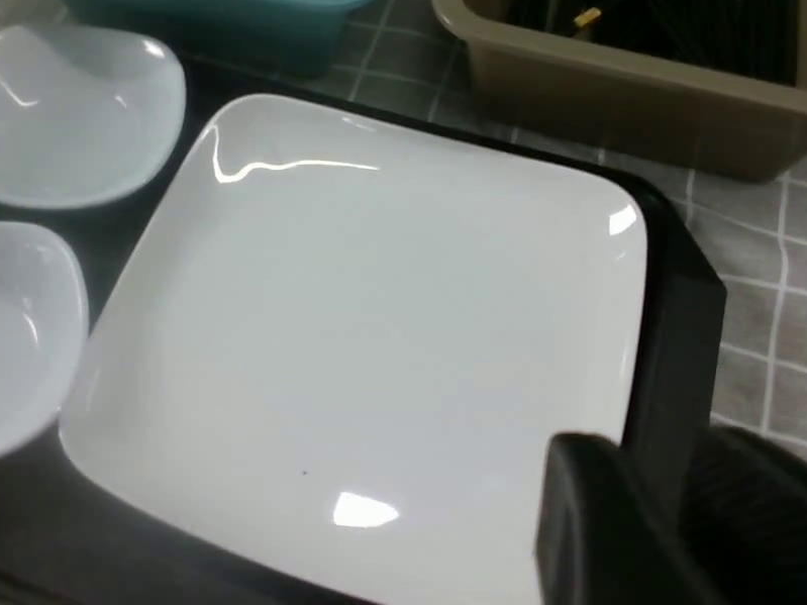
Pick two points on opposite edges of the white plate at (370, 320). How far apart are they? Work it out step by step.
True span ≈ 24.3 cm
Opposite edges: (124, 269), (620, 435)
Span in the image = √((620 - 124)² + (435 - 269)²) = 523 px
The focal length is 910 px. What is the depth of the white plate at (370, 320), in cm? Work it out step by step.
Depth = focal length · true span / span in the image = 910 · 24.3 / 523 = 42.3 cm
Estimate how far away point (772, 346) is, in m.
0.440
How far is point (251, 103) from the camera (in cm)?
49.1
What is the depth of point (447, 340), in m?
0.438
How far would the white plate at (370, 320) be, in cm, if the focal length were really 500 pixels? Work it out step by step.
Depth = focal length · true span / span in the image = 500 · 24.3 / 523 = 23.2 cm
